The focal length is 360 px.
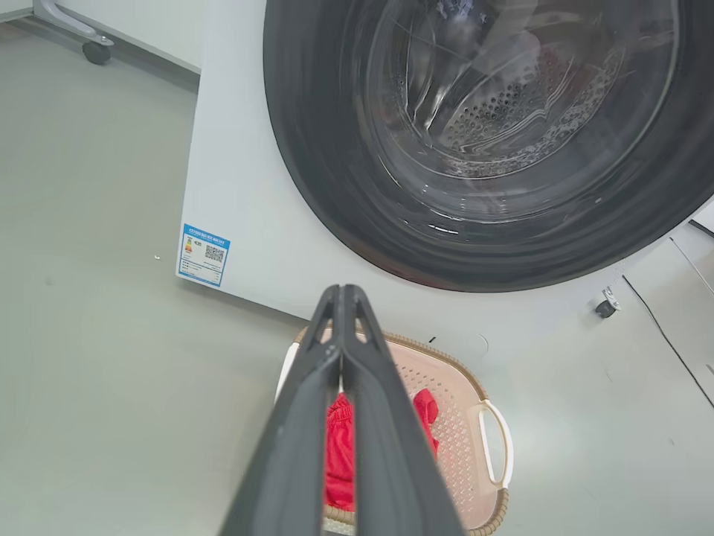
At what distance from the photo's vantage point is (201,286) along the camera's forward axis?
62.6 cm

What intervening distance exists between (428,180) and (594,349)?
102.4cm

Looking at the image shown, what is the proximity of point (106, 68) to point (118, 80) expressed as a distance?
3.06 inches

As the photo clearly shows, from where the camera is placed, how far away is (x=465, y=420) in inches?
20.63

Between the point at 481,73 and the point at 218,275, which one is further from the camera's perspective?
the point at 218,275

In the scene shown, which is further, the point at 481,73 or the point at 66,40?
the point at 66,40

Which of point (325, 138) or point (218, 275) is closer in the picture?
point (325, 138)

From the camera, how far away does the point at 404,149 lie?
1.434ft

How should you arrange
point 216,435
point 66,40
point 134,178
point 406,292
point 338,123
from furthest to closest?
point 66,40, point 134,178, point 406,292, point 216,435, point 338,123

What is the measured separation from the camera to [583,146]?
0.435 metres

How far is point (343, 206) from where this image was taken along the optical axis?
1.459ft

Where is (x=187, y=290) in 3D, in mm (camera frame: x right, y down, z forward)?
(-291, 39, 604)

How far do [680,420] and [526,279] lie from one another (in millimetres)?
1100

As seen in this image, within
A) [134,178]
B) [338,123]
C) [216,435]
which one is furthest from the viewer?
[134,178]

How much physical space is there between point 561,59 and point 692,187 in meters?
0.198

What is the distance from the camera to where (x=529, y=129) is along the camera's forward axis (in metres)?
0.437

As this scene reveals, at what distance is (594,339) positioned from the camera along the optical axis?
119.3 cm

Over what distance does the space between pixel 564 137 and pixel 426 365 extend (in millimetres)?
346

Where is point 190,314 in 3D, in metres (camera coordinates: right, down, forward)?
(-0.273, 0.077, 0.576)

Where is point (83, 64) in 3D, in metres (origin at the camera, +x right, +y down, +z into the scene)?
(-0.737, -0.552, 0.939)

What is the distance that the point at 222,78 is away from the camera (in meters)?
0.397

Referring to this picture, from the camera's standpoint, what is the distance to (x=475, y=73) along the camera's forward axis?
0.403 m

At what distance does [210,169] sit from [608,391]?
117.6cm
